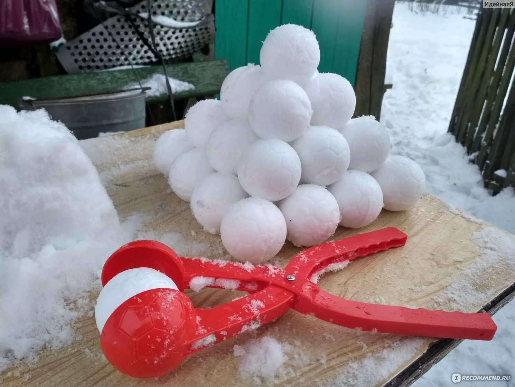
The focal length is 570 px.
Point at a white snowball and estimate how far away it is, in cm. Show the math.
Pixel: (127, 290)
Opposite edges: (95, 309), (161, 272)
Span in pixels = √((161 - 95)² + (309 - 272)²) = 76 px
Physical span ≈ 6.9 cm
Distance from the camera = focal length · physical span / span in pixels = 570 · 6.9 / 76 = 51.8 cm
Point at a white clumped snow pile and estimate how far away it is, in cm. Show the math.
Pixel: (283, 154)
Opposite edges: (153, 154), (415, 162)
Span in pixels = √((415 - 153)² + (162 - 154)²) = 262 px
Physical span ≈ 32.2 cm
Distance from the camera = focal length · physical span / span in pixels = 570 · 32.2 / 262 = 70.1 cm
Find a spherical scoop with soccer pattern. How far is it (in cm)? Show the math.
Pixel: (185, 330)
Opposite edges: (95, 308), (488, 314)
Span in pixels = √((488 - 95)² + (314 - 308)²) = 393 px
Physical span ≈ 38.7 cm
Distance from the camera = focal length · physical span / span in pixels = 570 · 38.7 / 393 = 56.1 cm
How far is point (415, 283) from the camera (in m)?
0.641
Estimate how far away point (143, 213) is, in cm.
75.0
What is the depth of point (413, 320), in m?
0.563
